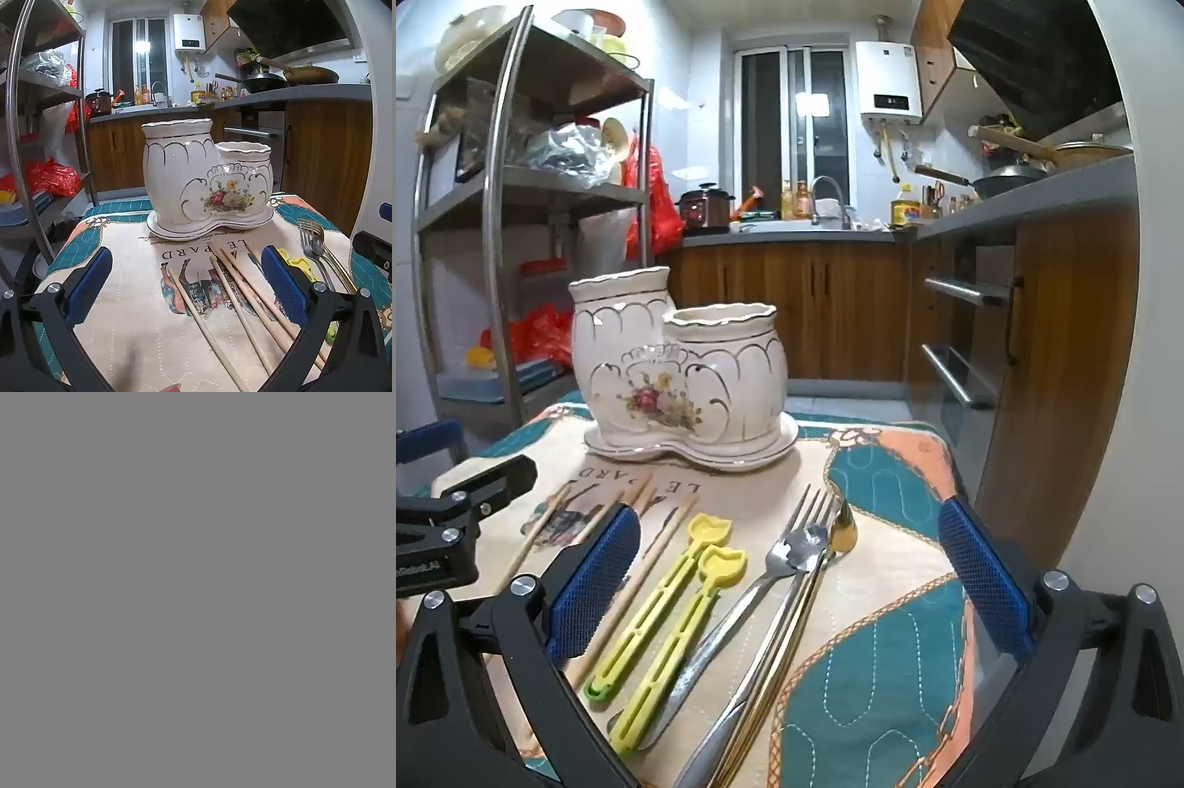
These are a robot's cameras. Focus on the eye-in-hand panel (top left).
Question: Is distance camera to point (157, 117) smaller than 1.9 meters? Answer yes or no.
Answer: yes

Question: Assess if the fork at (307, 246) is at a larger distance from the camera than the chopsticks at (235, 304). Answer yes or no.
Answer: yes

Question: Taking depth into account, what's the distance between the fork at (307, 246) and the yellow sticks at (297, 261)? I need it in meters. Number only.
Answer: 0.041

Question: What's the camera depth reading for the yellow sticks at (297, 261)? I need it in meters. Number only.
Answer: 0.187

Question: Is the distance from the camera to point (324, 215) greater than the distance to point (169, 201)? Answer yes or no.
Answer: yes

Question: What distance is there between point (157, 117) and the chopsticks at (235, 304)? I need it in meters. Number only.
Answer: 1.581

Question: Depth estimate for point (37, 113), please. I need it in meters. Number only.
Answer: 0.668

